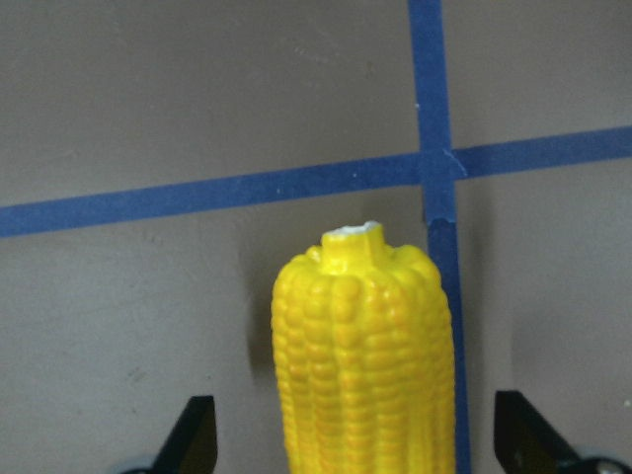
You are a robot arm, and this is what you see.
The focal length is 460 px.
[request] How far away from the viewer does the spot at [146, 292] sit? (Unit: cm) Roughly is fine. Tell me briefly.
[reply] Depth: 16 centimeters.
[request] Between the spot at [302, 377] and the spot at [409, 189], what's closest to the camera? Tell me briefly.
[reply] Closer: the spot at [302, 377]
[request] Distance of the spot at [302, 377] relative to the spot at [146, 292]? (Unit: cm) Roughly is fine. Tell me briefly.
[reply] About 7 centimeters apart.
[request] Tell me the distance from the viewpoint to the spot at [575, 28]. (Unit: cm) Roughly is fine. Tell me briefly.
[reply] 14 centimeters from the camera.
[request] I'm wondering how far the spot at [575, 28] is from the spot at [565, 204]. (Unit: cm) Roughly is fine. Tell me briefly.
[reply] About 5 centimeters.
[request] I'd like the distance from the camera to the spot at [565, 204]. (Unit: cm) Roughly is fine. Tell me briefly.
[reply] Roughly 15 centimeters.
